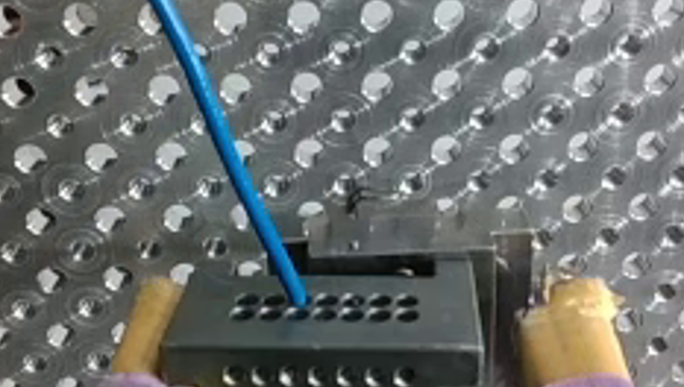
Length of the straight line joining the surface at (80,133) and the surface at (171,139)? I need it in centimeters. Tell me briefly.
2.6 cm
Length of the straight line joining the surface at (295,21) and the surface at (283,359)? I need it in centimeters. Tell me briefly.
13.3 cm
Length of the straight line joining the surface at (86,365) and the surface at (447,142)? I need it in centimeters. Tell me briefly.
13.6 cm
